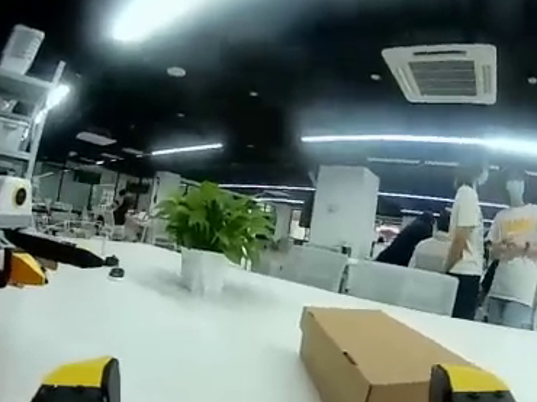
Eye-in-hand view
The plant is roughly 0.178 m across.
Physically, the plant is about 0.347 m in length.
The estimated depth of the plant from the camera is 0.829 m.
